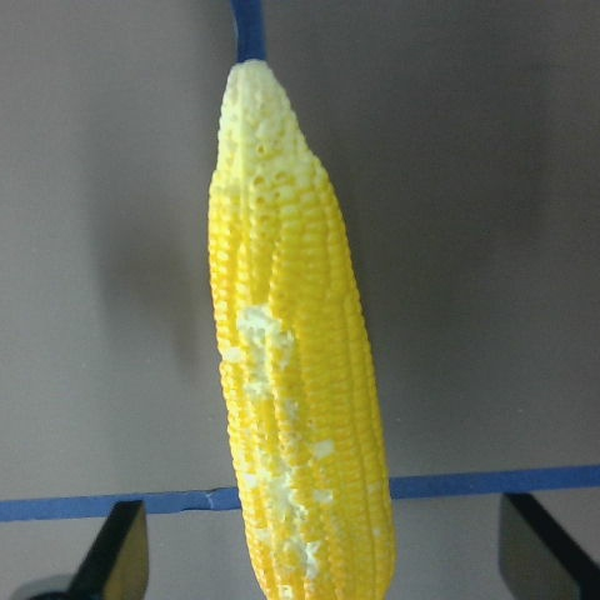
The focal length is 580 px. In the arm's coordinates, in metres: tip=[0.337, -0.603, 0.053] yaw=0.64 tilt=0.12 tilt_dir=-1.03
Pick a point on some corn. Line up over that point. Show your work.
Corn: pixel (296, 365)
Spot straight below the gripper: (314, 476)
Offset right in the image ≈ -0.005 m
Offset up in the image ≈ 0.035 m
Image right, in the arm's axes = (cos(yaw), sin(yaw)) = (cos(0.64), sin(0.64)) = (0.802, 0.597)
Image up, in the arm's axes = (-sin(yaw), cos(yaw)) = (-0.597, 0.802)
Move = offset right × image right + offset up × image up = -0.005 × (0.802, 0.597) + 0.035 × (-0.597, 0.802) = (-0.025, 0.025) m
Target = tip + move = (0.337, -0.603) + (-0.025, 0.025) = (0.312, -0.578) m
Length of the move = √((-0.025)² + 0.025²) = 0.035 m
Lined up already (within 0.02 m)? 0.035 ≥ 0.02, so no
